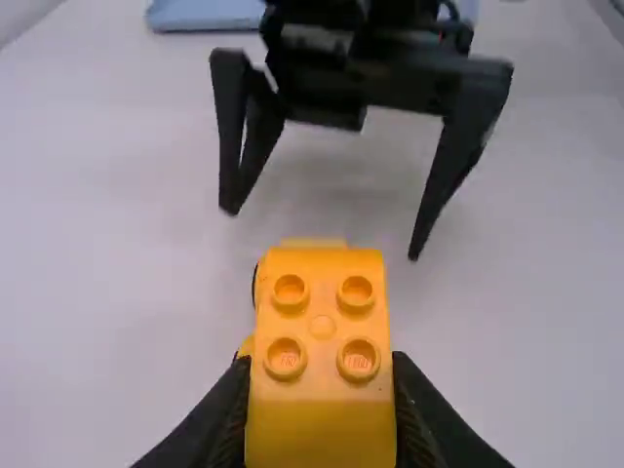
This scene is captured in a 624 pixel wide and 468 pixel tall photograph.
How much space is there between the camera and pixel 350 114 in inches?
8.32

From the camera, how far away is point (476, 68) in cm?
15.4

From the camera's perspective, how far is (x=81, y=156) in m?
0.307

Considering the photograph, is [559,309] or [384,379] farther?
[559,309]

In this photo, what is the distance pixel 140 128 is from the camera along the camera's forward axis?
0.326m

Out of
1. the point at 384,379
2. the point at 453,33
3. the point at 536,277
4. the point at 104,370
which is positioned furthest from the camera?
the point at 536,277

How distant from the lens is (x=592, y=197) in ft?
0.815

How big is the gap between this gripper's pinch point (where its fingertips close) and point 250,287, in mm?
132

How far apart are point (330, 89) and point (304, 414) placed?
169 mm

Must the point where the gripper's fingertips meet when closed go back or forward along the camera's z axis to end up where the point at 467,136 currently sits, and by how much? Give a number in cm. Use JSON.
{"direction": "forward", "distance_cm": 6.1}

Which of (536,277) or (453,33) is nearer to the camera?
(453,33)

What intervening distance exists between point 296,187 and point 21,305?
18.2cm

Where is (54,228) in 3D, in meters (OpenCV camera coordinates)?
(-0.182, -0.006, 0.258)

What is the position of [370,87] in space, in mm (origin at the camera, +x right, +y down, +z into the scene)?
(24, -72, 182)

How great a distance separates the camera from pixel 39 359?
0.654 feet

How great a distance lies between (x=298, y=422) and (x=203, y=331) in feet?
0.450

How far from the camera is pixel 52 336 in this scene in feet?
0.680

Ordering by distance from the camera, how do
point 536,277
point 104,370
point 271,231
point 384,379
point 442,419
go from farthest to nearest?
point 271,231 > point 536,277 > point 104,370 > point 384,379 > point 442,419

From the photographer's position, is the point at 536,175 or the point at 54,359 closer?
the point at 54,359

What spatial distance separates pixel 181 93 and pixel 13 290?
21.9cm

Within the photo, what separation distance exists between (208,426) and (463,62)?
0.160 m

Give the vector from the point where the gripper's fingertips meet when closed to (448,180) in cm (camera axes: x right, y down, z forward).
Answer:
(5.3, -5.8, 6.5)

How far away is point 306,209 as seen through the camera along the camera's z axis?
0.255m

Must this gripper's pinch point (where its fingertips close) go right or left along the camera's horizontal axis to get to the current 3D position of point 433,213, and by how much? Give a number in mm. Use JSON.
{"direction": "right", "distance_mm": 48}

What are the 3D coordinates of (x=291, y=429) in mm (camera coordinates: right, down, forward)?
(-6, 41, 80)

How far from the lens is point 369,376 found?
0.081m

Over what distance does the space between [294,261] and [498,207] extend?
194 millimetres
